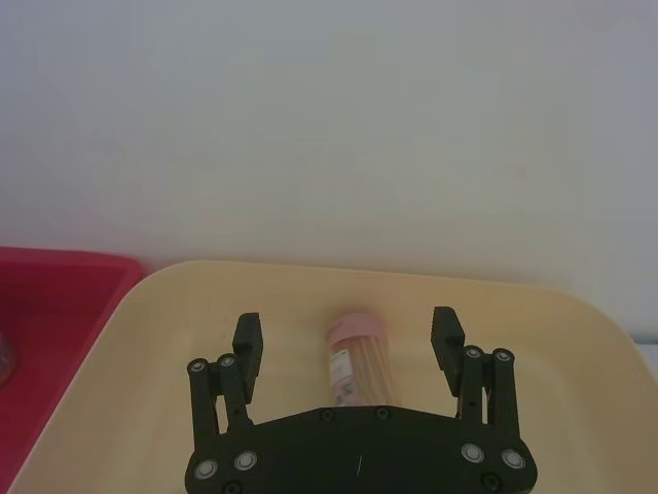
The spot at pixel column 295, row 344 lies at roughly 341 millimeters from the camera.
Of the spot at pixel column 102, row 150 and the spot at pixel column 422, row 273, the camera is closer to the spot at pixel column 102, row 150.
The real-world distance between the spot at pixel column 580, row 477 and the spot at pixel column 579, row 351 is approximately 87 millimeters.
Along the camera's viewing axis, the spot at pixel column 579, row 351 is 310 millimeters out.
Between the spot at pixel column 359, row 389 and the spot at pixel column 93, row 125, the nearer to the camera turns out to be the spot at pixel column 93, row 125.
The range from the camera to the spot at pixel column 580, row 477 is 278 millimeters.
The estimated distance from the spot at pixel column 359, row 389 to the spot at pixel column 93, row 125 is 254 millimeters.
